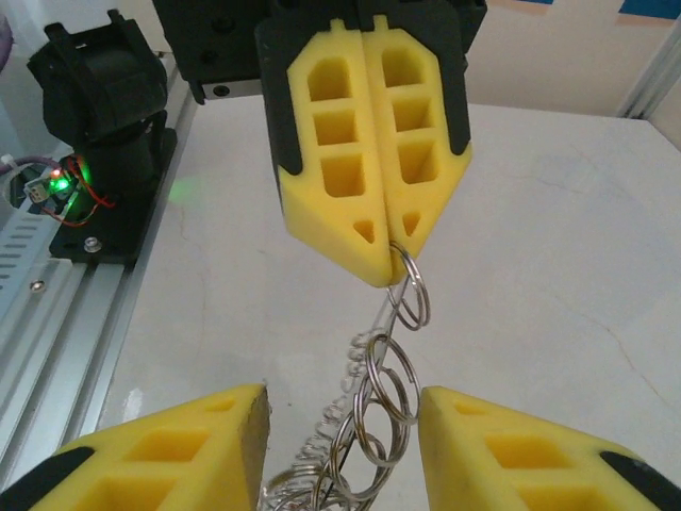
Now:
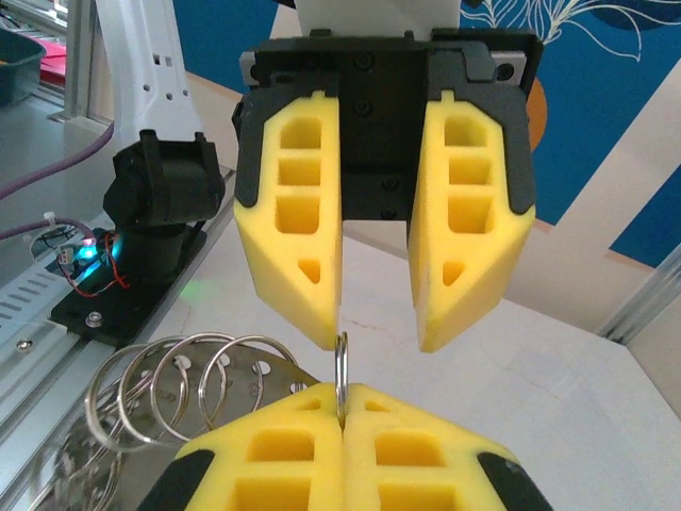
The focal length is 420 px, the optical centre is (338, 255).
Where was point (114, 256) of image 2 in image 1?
[86, 179]
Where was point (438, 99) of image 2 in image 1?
moved
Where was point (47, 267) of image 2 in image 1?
[29, 210]
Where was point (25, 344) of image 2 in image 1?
[37, 285]
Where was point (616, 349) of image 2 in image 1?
[638, 128]
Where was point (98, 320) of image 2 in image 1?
[96, 244]
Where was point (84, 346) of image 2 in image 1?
[94, 271]
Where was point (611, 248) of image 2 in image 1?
[621, 11]
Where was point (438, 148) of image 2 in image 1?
moved
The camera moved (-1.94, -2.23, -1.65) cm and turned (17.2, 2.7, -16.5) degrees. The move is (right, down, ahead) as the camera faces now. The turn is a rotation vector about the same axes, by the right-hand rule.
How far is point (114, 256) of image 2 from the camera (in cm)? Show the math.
In image 1: (86, 179)
Lens distortion: small
Without the rotation = (86, 179) rotated by (-17.2, -2.7, 16.5) degrees = (82, 233)
Disparity in x = 82 − 114 = -32 px
Pixels from centre = 82 − 338 = -256 px
Depth = (focal length × move right − pixels from centre × move ahead) ÷ disparity = (420 × (-1.94) − (-256) × (-1.65)) ÷ (-32) = (-814.8 − 422.4) ÷ (-32) = -1237.2 ÷ (-32) = 38.7 cm
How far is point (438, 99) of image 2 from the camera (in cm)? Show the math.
In image 1: it moved, so can't triangulate
Estimated depth ≈ 11.2 cm
